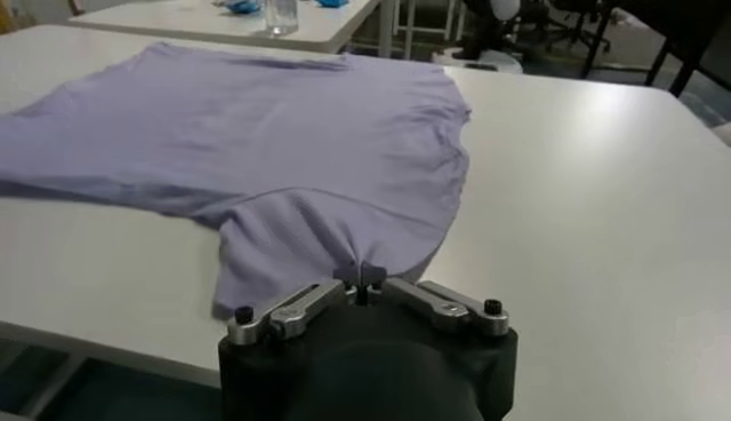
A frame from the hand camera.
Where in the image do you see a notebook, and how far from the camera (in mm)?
not found
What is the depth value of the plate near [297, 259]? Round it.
not in view
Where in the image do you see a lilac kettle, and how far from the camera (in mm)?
not in this picture
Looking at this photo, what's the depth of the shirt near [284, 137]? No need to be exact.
446 millimeters
